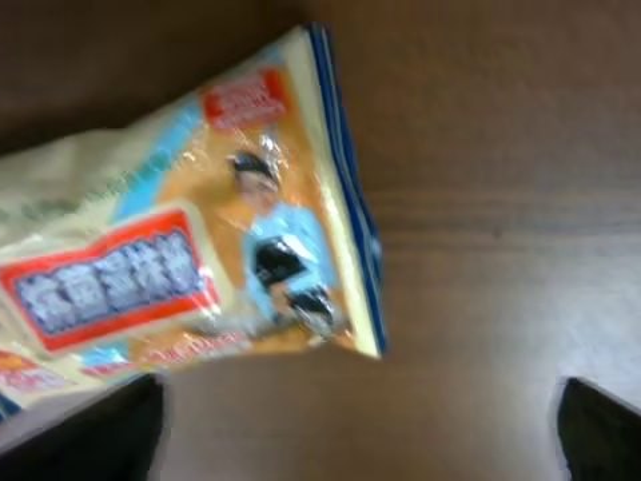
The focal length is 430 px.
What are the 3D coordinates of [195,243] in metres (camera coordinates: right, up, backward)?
(-0.049, -0.001, -0.177)

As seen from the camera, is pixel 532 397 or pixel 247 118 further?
pixel 532 397

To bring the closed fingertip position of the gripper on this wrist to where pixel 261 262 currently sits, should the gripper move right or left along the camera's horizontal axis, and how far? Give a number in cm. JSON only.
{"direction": "left", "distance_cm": 3.2}

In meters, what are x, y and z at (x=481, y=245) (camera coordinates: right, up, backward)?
(0.073, -0.002, -0.191)

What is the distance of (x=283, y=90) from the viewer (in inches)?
5.93

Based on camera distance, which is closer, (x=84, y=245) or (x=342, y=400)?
(x=84, y=245)

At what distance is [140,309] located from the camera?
0.623ft

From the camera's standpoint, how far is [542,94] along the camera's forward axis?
16.5 centimetres

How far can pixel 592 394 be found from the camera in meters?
0.08

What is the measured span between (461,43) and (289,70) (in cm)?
6.9

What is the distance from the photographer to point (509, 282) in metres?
0.20

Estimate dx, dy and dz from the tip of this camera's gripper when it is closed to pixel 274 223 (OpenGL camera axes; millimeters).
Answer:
(-26, 41, -77)

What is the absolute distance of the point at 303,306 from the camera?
0.620 feet

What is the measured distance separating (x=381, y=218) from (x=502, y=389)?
0.11 metres

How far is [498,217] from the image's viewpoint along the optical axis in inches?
7.29

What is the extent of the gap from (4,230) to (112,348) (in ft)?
0.21

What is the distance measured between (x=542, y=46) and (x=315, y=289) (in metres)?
0.13

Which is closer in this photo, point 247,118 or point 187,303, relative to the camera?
point 247,118

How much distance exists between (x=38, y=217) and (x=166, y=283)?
5.4 cm

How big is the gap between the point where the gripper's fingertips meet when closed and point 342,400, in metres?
0.15

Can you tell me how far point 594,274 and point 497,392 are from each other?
0.08 metres

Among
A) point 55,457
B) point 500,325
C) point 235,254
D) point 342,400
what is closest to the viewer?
point 55,457

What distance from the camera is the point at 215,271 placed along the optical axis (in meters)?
0.18

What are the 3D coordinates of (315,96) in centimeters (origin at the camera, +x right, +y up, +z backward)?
(-0.1, 5.0, -15.2)

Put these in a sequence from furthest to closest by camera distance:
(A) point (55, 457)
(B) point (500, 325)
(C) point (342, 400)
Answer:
(C) point (342, 400)
(B) point (500, 325)
(A) point (55, 457)

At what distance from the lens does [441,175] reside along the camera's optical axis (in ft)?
0.60

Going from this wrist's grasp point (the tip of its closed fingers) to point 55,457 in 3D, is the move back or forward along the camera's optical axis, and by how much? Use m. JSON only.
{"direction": "back", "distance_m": 0.030}
